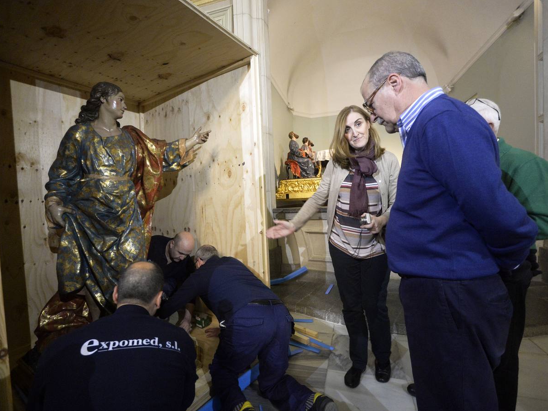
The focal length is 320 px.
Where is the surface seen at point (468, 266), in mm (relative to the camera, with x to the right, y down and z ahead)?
(641, 201, 1057)

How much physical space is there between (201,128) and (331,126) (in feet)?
30.1

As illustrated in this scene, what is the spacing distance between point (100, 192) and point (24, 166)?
902 millimetres

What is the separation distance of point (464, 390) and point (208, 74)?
8.59 ft

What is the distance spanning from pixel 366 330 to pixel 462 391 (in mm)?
1211

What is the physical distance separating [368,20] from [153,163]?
899 centimetres

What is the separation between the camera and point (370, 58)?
10.0 meters

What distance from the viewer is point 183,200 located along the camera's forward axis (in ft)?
9.74

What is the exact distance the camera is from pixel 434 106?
1.05 metres

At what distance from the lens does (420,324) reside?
3.77ft

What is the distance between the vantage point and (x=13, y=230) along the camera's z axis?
2329mm

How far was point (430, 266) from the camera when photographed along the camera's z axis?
110 centimetres

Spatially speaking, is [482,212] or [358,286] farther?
[358,286]

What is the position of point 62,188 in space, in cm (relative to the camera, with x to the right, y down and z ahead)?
(-135, -11, 200)

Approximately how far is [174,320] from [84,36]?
241cm

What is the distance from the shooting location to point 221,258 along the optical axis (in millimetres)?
2319

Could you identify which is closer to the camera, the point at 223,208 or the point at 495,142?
the point at 495,142

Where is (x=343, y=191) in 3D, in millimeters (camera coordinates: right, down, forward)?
(478, -93, 2196)

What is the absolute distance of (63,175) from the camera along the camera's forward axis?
201 centimetres

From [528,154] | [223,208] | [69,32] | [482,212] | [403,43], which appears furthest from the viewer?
[403,43]

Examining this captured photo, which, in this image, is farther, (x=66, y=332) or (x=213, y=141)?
(x=213, y=141)

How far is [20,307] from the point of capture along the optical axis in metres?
2.37

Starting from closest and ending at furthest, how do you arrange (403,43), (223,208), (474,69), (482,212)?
(482,212) → (223,208) → (474,69) → (403,43)
